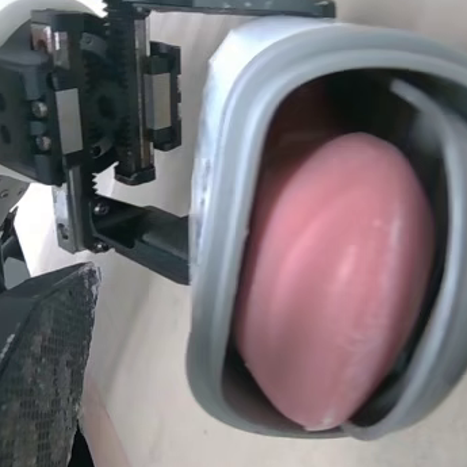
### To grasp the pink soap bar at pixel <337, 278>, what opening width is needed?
Something like 2.4 centimetres.

